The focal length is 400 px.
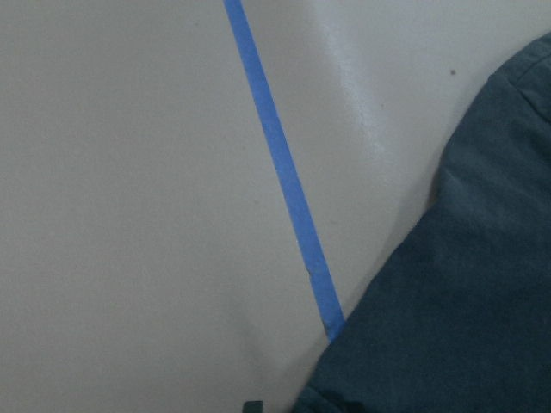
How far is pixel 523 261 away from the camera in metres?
0.198

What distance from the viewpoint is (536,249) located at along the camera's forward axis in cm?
20.2

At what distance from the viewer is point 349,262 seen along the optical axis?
18.8 cm

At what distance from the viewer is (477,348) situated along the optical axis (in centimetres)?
17.8

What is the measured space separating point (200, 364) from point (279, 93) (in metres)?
0.142

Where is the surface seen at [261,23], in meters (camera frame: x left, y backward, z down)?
(0.009, -0.236, -0.109)

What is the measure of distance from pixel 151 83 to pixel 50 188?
0.074 m

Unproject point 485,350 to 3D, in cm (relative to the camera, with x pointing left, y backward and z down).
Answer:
(-9.3, -17.8, 6.3)

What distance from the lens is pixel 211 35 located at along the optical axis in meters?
0.228

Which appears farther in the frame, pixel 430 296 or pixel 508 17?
pixel 508 17

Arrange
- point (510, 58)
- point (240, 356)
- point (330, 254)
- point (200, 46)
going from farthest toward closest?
point (510, 58) → point (200, 46) → point (330, 254) → point (240, 356)

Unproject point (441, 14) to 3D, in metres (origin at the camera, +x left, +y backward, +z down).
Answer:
(-0.108, -0.262, -0.128)

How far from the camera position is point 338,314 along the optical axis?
0.179 m

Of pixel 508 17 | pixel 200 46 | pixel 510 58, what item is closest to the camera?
pixel 200 46

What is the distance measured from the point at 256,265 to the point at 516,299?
0.124 meters

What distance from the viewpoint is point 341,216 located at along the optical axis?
0.197m

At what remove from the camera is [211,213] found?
18.8cm

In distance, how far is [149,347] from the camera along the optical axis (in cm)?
16.3

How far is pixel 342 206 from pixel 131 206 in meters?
0.100

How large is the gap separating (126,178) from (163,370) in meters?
0.088

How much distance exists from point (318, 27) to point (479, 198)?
0.444 feet

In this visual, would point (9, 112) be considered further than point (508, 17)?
No

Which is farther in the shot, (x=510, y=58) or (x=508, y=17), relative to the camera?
(x=508, y=17)
